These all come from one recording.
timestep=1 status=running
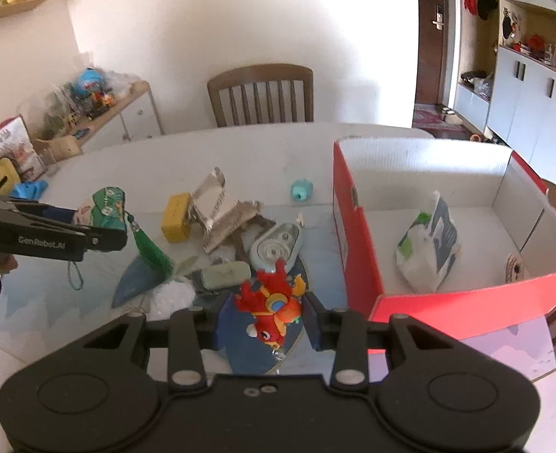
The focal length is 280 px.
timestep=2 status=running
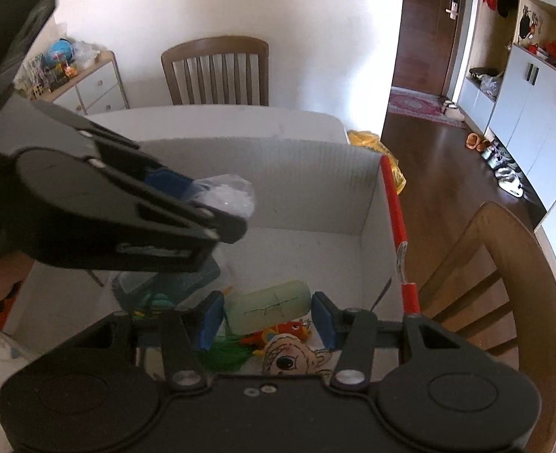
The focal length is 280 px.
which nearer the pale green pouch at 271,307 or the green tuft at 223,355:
The pale green pouch.
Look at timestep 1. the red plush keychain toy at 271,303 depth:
13.7 cm.
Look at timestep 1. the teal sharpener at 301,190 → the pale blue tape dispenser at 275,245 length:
11.0 cm.
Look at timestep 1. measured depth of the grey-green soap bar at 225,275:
27.5 cm.
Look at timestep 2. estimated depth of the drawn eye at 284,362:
17.5 cm.
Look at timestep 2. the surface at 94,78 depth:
89.1 cm.
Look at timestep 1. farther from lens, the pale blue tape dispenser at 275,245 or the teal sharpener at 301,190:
The teal sharpener.
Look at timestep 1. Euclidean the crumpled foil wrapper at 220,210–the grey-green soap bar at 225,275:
10.1 cm.
